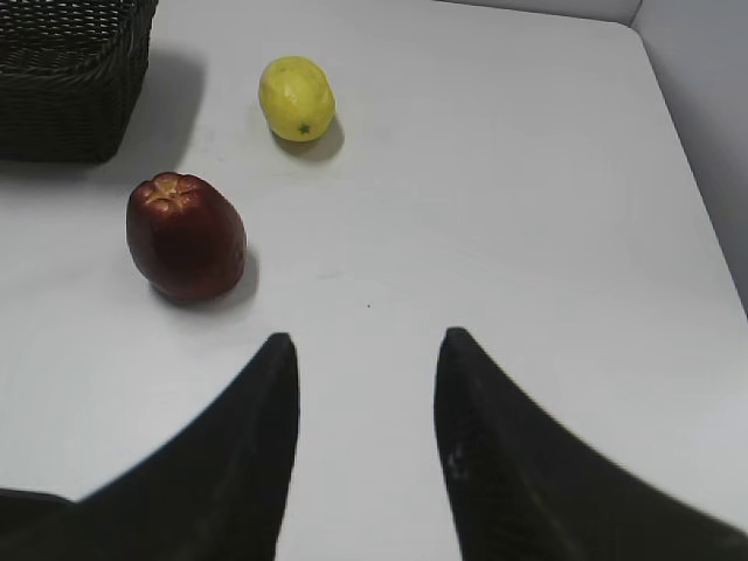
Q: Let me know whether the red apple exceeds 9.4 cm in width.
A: no
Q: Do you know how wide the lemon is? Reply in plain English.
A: The lemon is roughly 6 cm across.
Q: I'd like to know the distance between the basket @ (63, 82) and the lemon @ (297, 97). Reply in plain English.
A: The 3D distance between the basket and the lemon comes to 17 cm.
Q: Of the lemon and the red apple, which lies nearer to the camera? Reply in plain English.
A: Comparing the lemon with the red apple, the nearer to the camera is the red apple.
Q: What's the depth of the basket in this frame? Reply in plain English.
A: The camera sees the basket at a depth of 41 cm.
